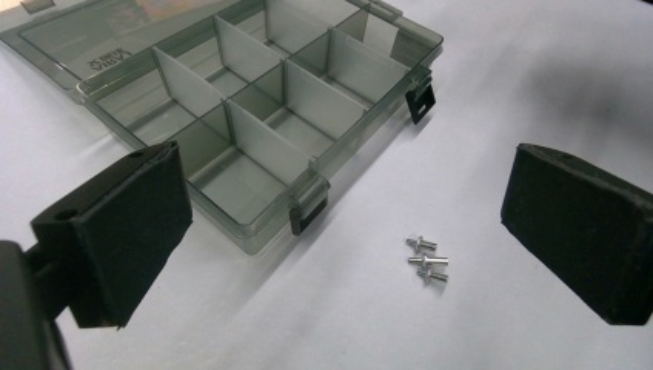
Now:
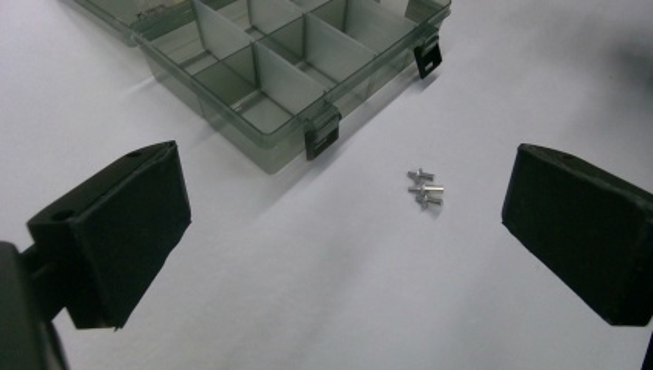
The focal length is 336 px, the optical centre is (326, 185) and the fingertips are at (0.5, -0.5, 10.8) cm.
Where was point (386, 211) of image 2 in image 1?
[385, 290]
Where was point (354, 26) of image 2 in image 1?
[339, 65]
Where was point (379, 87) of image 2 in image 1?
[370, 135]
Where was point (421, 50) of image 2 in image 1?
[413, 94]
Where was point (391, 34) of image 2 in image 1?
[380, 75]
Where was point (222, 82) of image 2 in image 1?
[188, 145]
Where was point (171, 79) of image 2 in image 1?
[131, 142]
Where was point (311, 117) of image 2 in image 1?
[296, 194]
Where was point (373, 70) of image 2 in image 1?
[362, 127]
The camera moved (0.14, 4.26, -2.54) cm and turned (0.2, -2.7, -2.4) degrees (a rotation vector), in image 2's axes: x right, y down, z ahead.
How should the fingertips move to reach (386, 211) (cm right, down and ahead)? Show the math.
Same point in image 1: (385, 290)
Lens distortion: small
With the camera's turn undone = (385, 290) rotated by (-0.2, 2.7, 2.4) degrees = (397, 295)
Parallax in y = 295 - 211 = 84 px
Pixels from centre = 295 - 185 = 110 px
Depth = (focal length * move down - pixels from centre * move ahead) / parallax = (336 * 4.26 - 110 * (-2.54)) / 84 = (1431.36 - (-279.4)) / 84 = 1710.76 / 84 = 20.4 cm
Right of the camera = (x - centre x) * depth / focal length = (386 - 326) * 20.4 / 336 = 3.6 cm
Down from the camera = (y - centre y) * depth / focal length = (211 - 185) * 20.4 / 336 = 1.6 cm
From the fingertips = (right, down, depth) - fingertips = (3.6, 1.6, 20.4) - (0.5, -0.5, 10.8) = (3.1, 2.1, 9.6) cm
Between the fingers? no
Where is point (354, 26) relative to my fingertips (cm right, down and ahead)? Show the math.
Same point in image 1: (339, 65)
Lens distortion: small
With the camera's turn undone = (339, 65) rotated by (-0.2, 2.7, 2.4) degrees = (360, 67)
Parallax in y = 67 - 26 = 41 px
Pixels from centre = 67 - 185 = -118 px
Depth = (focal length * move down - pixels from centre * move ahead) / parallax = (336 * 4.26 - (-118) * (-2.54)) / 41 = (1431.36 - 299.72) / 41 = 1131.64 / 41 = 27.6 cm
Right of the camera = (x - centre x) * depth / focal length = (354 - 326) * 27.6 / 336 = 2.3 cm
Down from the camera = (y - centre y) * depth / focal length = (26 - 185) * 27.6 / 336 = -13.1 cm
From the fingertips = (right, down, depth) - fingertips = (2.3, -13.1, 27.6) - (0.5, -0.5, 10.8) = (1.8, -12.6, 16.8) cm
Between the fingers? no
